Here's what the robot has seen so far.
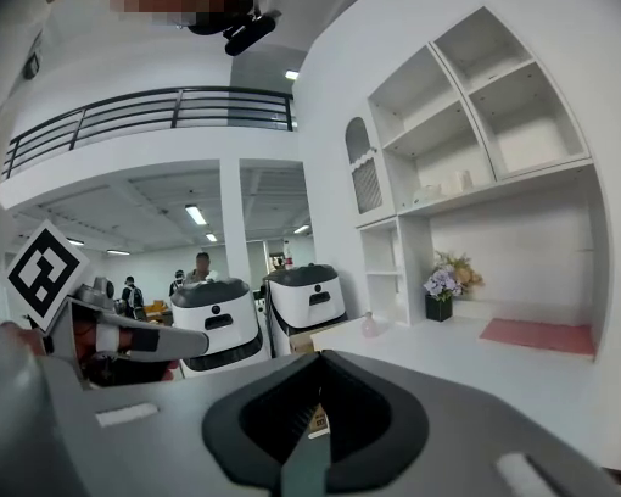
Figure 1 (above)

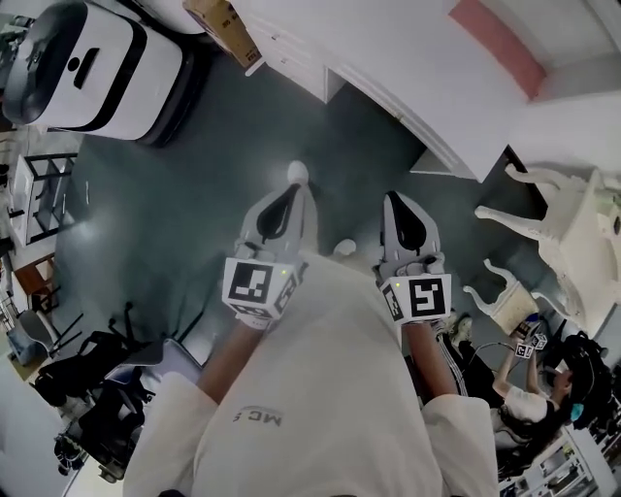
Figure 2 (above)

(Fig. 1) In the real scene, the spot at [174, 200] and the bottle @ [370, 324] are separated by 3.8 m, point to point.
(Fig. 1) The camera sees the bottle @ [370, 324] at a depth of 0.7 m.
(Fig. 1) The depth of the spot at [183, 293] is 1.0 m.
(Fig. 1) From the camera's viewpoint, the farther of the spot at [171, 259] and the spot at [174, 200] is the spot at [171, 259].
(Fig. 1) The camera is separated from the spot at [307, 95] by 1.9 m.
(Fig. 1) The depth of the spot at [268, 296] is 1.5 m.
